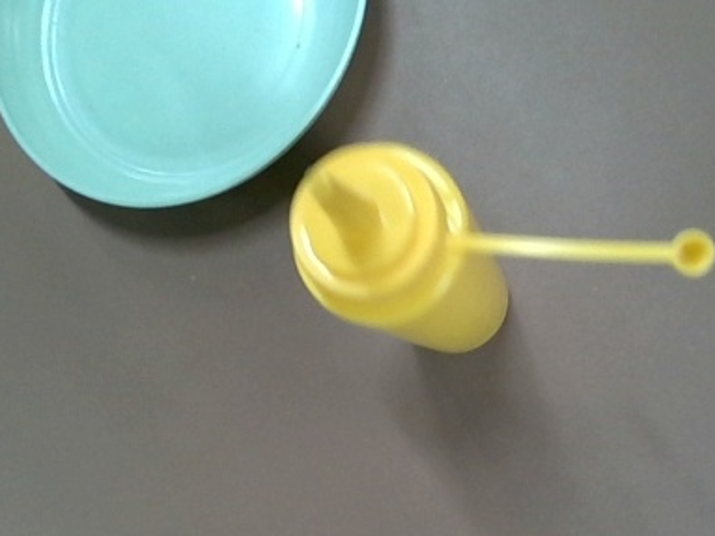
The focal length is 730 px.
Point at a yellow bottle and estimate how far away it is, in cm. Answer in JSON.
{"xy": [381, 217], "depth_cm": 17.6}
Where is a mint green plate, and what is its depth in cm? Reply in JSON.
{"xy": [168, 45], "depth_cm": 35.5}
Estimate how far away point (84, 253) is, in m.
0.37
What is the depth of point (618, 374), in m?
0.30
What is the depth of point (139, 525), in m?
0.35
